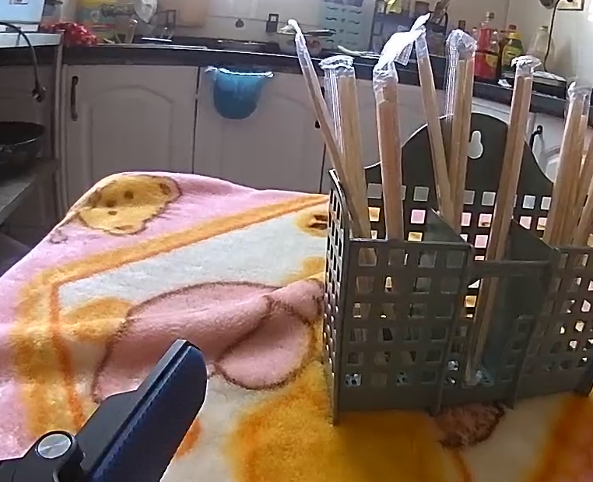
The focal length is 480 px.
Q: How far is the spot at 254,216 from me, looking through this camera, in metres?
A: 0.547 metres
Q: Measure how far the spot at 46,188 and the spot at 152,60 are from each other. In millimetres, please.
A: 491 millimetres
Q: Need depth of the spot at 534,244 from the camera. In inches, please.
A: 9.5 inches
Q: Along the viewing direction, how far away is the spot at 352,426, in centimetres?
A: 24.7 centimetres
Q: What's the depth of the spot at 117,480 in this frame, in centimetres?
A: 7.3 centimetres
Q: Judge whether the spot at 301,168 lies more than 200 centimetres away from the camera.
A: no
